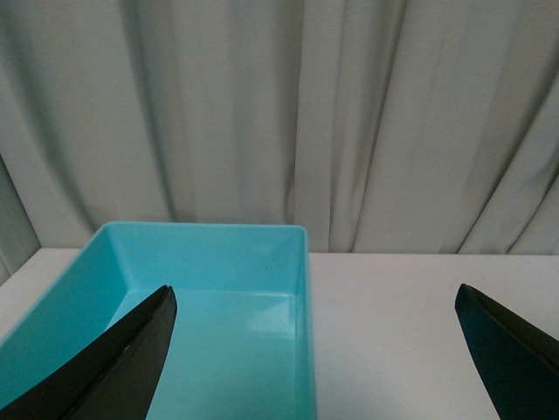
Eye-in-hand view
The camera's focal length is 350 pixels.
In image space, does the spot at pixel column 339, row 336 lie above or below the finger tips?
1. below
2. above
1.
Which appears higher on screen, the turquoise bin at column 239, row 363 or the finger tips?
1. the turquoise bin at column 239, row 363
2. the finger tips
2.
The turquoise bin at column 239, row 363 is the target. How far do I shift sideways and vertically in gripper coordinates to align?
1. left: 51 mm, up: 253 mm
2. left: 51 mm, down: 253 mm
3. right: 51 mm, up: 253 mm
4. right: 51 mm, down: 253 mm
2.
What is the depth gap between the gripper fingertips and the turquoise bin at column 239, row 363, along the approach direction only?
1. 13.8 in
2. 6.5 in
2.
